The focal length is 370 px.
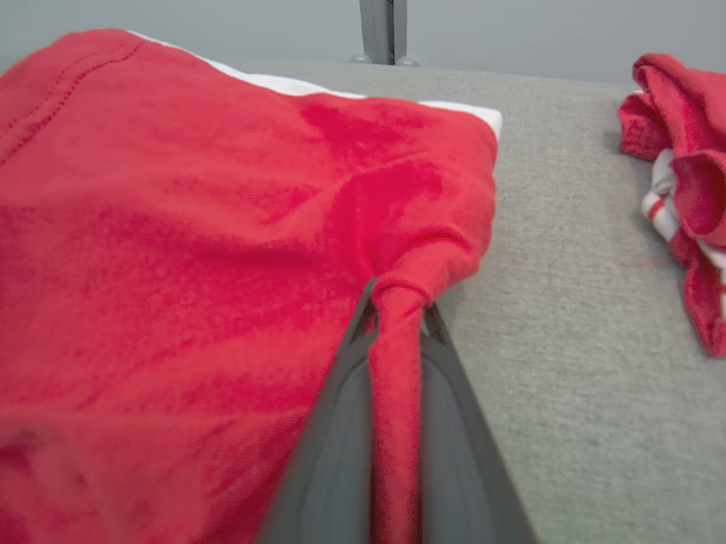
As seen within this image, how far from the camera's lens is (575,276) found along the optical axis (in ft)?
0.44

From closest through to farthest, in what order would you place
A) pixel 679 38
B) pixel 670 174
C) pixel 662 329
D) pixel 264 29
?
pixel 662 329 < pixel 670 174 < pixel 679 38 < pixel 264 29

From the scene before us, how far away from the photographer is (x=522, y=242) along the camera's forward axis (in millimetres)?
147

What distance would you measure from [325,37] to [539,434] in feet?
1.98

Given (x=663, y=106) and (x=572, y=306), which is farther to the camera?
(x=663, y=106)

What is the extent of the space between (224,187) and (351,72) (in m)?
0.17

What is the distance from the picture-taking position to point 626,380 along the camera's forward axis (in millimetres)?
111

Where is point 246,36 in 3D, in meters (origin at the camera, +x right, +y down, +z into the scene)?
(-0.180, -0.364, 0.581)

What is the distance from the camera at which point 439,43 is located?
51.0cm

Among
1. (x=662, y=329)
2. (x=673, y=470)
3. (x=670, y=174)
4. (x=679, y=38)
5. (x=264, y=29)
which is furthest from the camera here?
(x=264, y=29)

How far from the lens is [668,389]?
0.355ft

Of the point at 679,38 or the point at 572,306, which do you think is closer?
the point at 572,306

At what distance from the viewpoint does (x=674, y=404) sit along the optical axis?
10.6 cm

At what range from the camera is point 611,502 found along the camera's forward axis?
9.3cm

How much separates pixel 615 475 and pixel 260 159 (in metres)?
0.16

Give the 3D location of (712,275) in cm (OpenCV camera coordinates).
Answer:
(12.5, 0.1, 11.9)

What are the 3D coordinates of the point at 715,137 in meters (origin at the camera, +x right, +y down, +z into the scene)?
(0.140, -0.054, 0.130)

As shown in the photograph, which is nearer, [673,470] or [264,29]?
[673,470]

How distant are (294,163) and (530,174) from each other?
0.11m

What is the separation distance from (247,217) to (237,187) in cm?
1.4

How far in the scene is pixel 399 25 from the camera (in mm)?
509

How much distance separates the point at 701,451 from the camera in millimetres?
98

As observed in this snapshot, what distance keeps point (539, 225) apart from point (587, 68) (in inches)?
18.69
